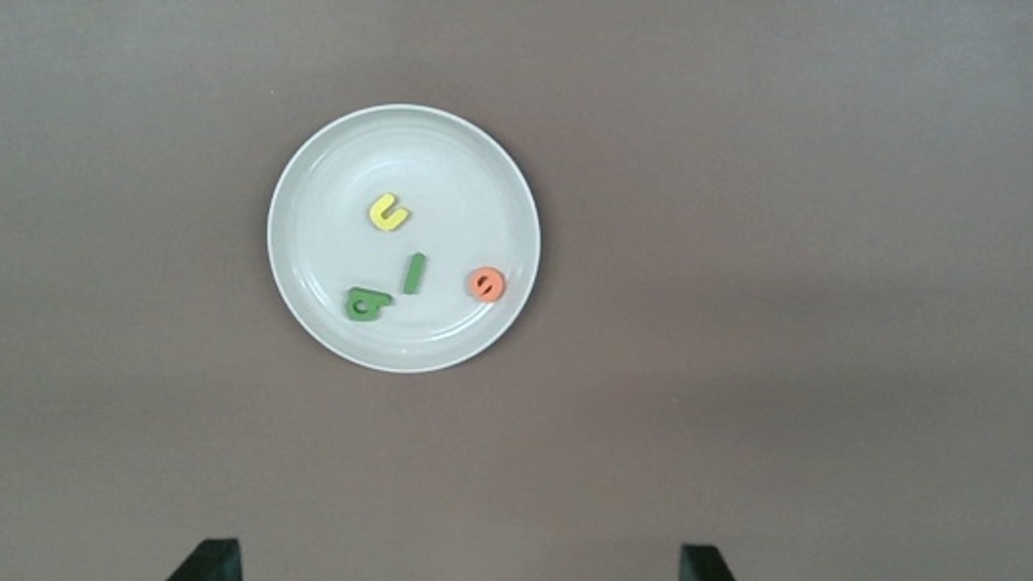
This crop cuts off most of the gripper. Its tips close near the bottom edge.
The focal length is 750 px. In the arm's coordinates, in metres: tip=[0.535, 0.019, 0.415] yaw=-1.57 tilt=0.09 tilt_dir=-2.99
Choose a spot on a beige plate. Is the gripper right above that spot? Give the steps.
Beige plate: pixel (320, 191)
Where the gripper would land: (489, 257)
Error right in the picture ~ -0.123 m
Error up in the picture ~ 0.053 m
Picture right, in the arm's axes = (cos(yaw), sin(yaw)) = (cos(-1.57), sin(-1.57)) = (0.001, -1.000)
Picture up, in the arm's axes = (-sin(yaw), cos(yaw)) = (1.000, 0.001)
Move = error right * picture right + error up * picture up = -0.123 * (0.001, -1.000) + 0.053 * (1.000, 0.001) = (0.053, 0.123) m
Goal = tip + move = (0.535, 0.019) + (0.053, 0.123) = (0.588, 0.142) m
Length of the move = sqrt(0.053**2 + 0.123**2) = 0.134 m
Lined up (within 0.02 m)? 0.134 >= 0.02, so no
